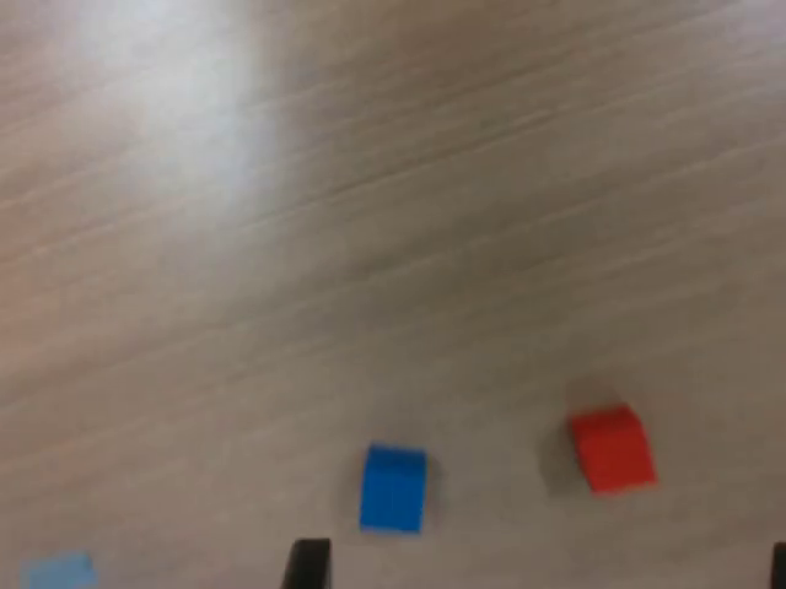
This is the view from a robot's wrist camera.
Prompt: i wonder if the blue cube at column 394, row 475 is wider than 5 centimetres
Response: nope

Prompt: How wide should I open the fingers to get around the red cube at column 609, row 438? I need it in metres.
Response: 0.027 metres

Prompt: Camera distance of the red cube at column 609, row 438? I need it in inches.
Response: 11.8 inches

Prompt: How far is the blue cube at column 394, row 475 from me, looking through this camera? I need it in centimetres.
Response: 30.5 centimetres

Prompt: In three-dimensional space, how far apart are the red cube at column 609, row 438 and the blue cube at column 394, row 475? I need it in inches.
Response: 3.4 inches

